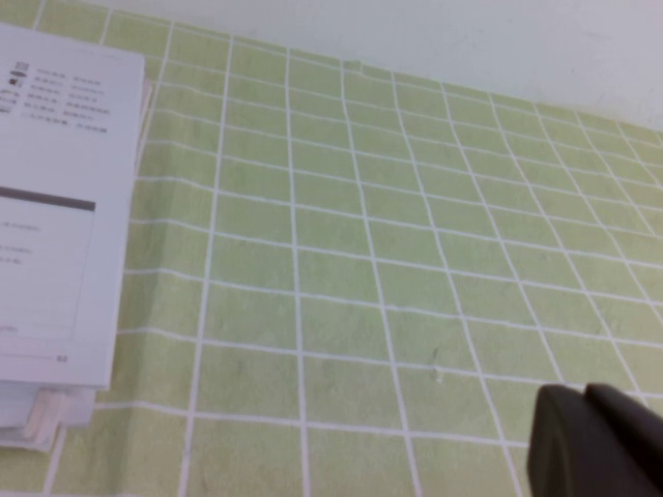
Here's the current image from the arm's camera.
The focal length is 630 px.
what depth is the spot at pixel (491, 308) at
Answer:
38.6 centimetres.
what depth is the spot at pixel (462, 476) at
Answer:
29.2 centimetres.
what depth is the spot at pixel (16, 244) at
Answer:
29.9 centimetres.
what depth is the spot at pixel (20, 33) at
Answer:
44.7 centimetres.
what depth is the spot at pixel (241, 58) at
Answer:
52.9 centimetres.
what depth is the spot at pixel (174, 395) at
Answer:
27.9 centimetres.
